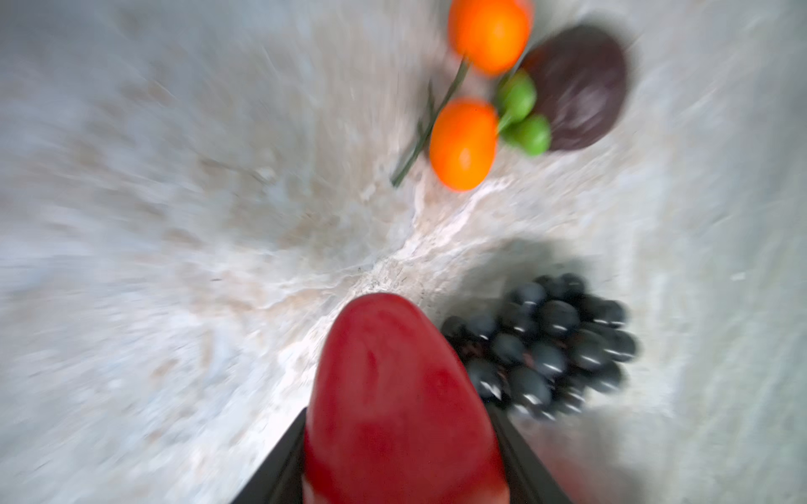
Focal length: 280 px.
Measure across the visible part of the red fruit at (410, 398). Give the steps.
True size: about 4.6 cm
Endpoints: (311, 398), (478, 398)
Size in the image = 478 - 311 = 167 px
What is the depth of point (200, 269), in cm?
14.4
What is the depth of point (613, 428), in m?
0.235
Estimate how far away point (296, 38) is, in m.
0.146
